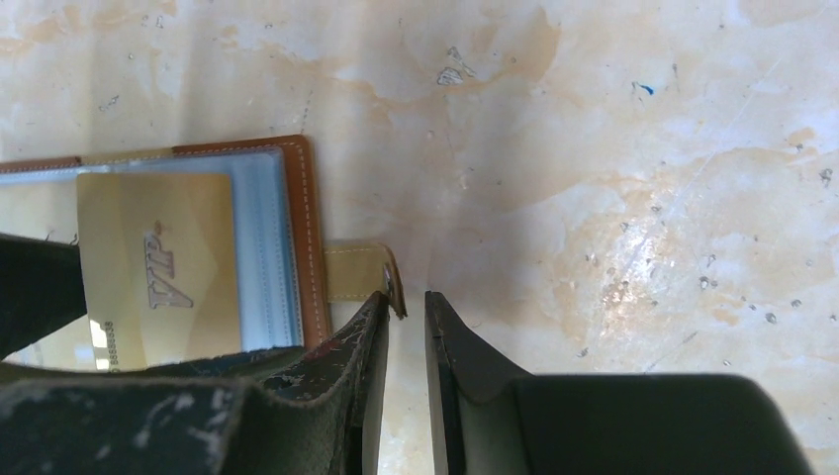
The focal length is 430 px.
Q1. The tan strap at (362, 272) or the gold card at (155, 217) — which is the hand nearer to?
A1. The tan strap

